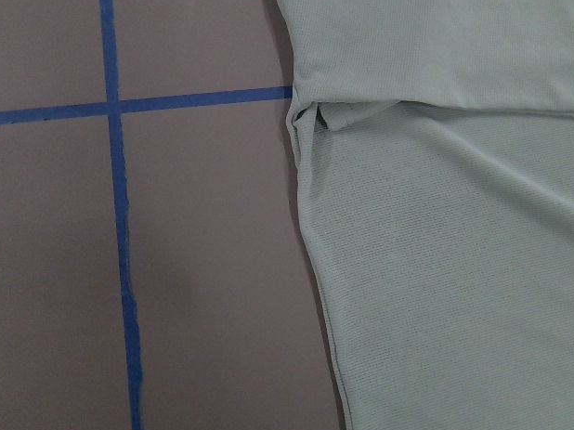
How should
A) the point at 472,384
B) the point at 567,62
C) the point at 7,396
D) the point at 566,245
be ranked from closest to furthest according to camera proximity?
the point at 7,396, the point at 472,384, the point at 566,245, the point at 567,62

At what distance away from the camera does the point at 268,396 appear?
0.29 m

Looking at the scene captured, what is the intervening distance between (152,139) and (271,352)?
0.17 meters

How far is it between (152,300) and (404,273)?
18.0 centimetres

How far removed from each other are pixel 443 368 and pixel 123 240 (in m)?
0.24

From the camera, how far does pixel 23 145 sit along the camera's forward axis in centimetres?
30.8

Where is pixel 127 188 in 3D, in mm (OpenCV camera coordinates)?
(-114, -19, 310)

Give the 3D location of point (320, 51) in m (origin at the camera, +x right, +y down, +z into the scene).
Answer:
(0.026, -0.127, 0.336)

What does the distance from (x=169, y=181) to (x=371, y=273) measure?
16.1 centimetres

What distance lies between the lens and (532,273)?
12.81 inches

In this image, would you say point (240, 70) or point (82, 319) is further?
point (240, 70)

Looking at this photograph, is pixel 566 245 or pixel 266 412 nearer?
pixel 266 412

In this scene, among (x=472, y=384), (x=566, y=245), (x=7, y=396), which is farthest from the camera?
(x=566, y=245)

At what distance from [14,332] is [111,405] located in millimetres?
81

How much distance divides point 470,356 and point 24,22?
41.1 centimetres

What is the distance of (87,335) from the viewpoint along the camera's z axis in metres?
0.29

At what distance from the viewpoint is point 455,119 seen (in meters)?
0.34

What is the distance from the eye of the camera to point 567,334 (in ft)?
1.05

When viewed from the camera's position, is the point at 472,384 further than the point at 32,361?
Yes

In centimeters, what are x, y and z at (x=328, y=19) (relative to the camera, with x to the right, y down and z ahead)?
(3.3, -15.6, 34.6)

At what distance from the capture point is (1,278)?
11.47 inches

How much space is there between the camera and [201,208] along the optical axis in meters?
0.31

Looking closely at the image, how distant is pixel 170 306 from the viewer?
0.30 m
